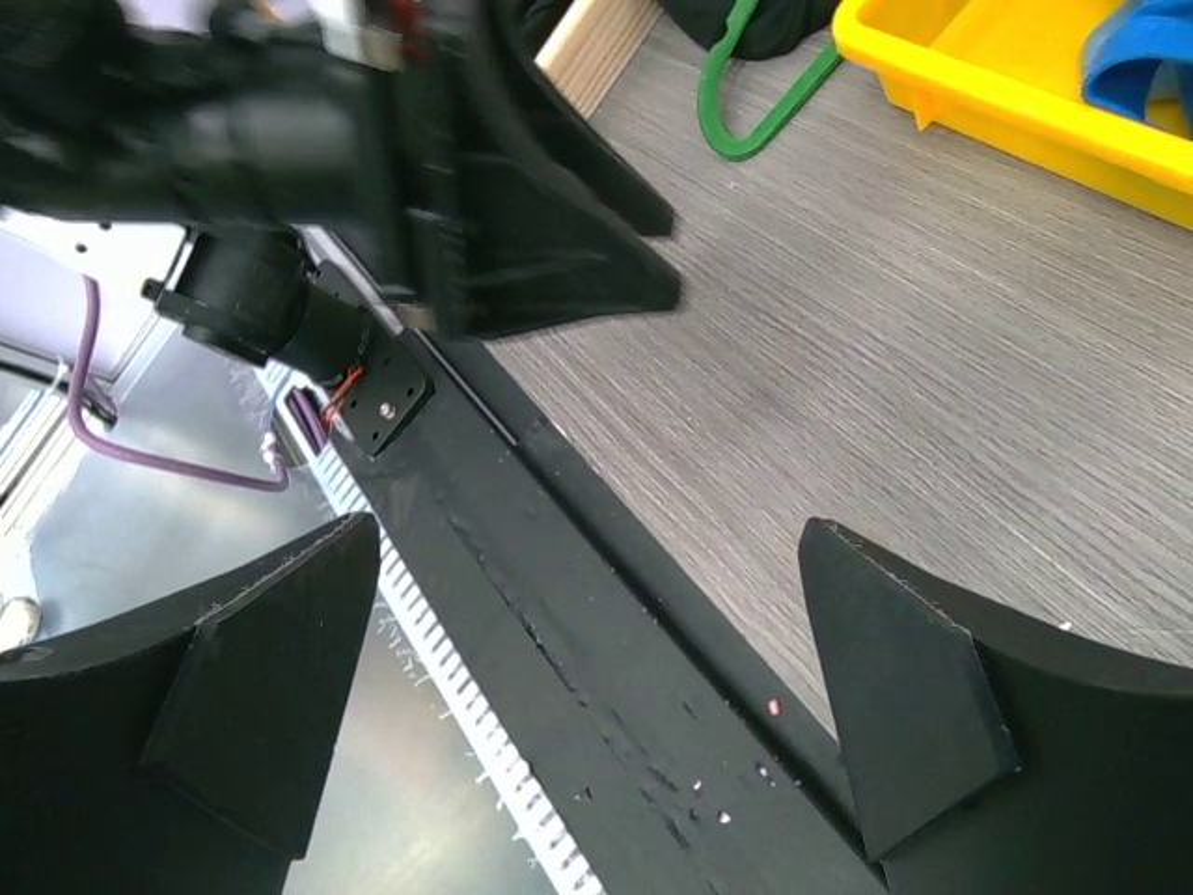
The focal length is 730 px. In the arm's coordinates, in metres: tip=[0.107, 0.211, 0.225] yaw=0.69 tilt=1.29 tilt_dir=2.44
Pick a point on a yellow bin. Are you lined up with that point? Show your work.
Yellow bin: at (1020, 92)
Going straight down, the gripper lands at: (846, 638)
Error right in the picture ≈ 0.107 m
Error up in the picture ≈ 0.198 m
Picture right, in the arm's axes = (cos(yaw), sin(yaw)) = (cos(0.69), sin(0.69)) = (0.771, 0.637)
Picture up, in the arm's axes = (-sin(yaw), cos(yaw)) = (-0.637, 0.771)
Move = error right × picture right + error up × picture up = 0.107 × (0.771, 0.637) + 0.198 × (-0.637, 0.771) = (-0.044, 0.221) m
New position = tip + move = (0.107, 0.211) + (-0.044, 0.221) = (0.063, 0.432) m
Distance to move = √((-0.044)² + 0.221²) = 0.225 m
Lined up (within 0.02 m)? 0.225 ≥ 0.02, so no
